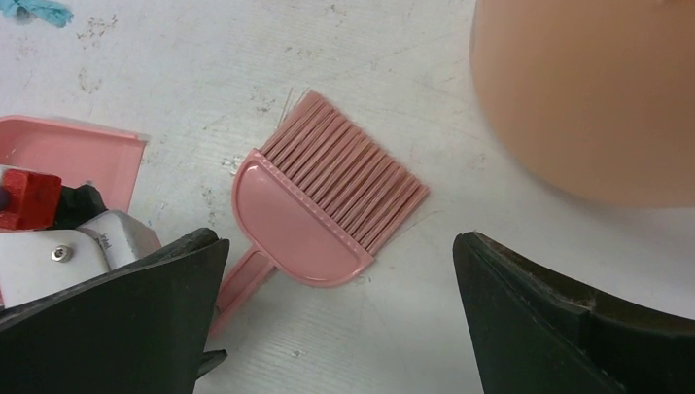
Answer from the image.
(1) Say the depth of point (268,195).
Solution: 31.9 cm.
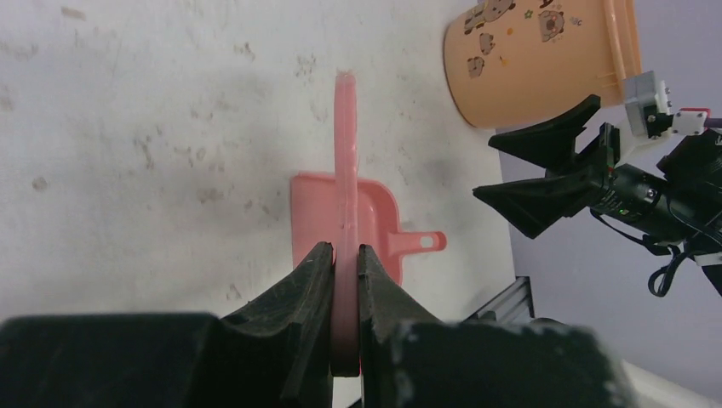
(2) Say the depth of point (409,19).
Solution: 54.2 cm.
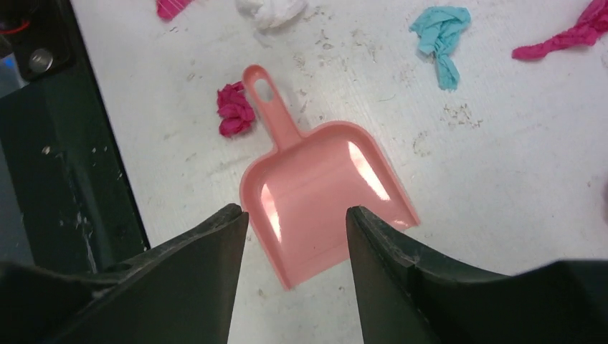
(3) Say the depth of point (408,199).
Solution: 30.1 cm.
